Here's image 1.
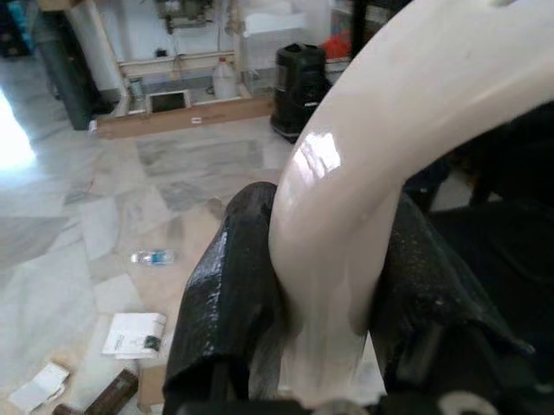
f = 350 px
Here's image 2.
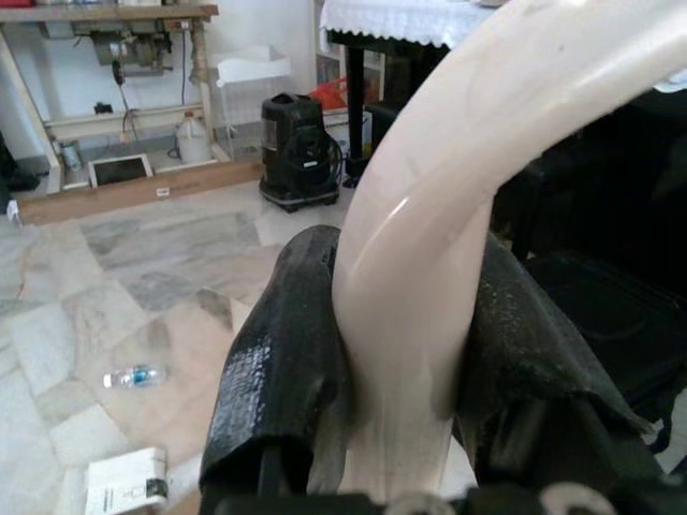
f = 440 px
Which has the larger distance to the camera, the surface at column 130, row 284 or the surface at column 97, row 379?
That would be the surface at column 130, row 284.
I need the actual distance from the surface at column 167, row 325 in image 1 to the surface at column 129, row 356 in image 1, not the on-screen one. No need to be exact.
The distance is about 12 centimeters.
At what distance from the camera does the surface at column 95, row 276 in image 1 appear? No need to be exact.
The surface at column 95, row 276 in image 1 sits about 109 centimeters away.
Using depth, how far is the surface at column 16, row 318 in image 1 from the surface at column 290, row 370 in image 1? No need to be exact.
Best guess: 118 centimeters.
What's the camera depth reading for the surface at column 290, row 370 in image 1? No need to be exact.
Estimated at 8 centimeters.
